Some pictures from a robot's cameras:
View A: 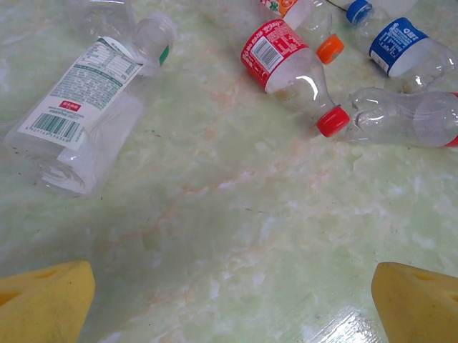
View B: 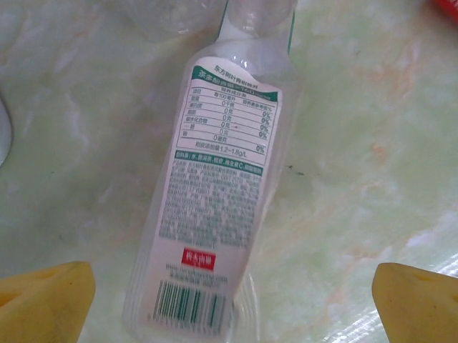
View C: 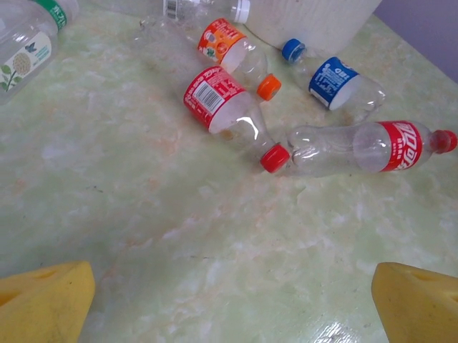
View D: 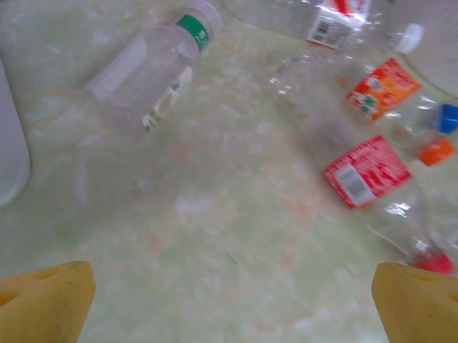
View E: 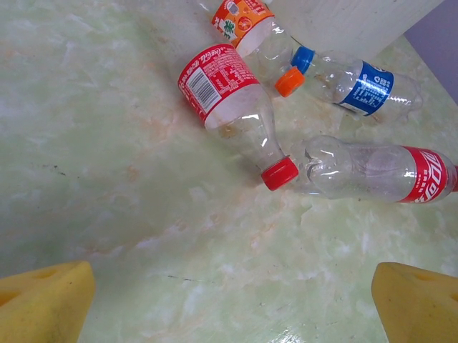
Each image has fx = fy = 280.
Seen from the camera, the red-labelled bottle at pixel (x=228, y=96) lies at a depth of 22.6 cm.
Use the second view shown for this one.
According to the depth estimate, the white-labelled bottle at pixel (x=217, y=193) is 10.8 cm from the camera.
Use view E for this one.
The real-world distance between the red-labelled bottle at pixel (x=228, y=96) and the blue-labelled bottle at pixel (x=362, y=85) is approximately 18.0 cm.
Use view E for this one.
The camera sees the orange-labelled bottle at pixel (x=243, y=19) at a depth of 28.0 cm.
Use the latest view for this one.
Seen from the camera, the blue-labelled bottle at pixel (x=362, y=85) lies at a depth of 31.6 cm.
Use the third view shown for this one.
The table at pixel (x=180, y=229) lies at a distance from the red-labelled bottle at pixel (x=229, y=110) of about 12.9 cm.
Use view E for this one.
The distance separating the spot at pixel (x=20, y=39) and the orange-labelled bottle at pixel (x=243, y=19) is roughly 20.2 cm.
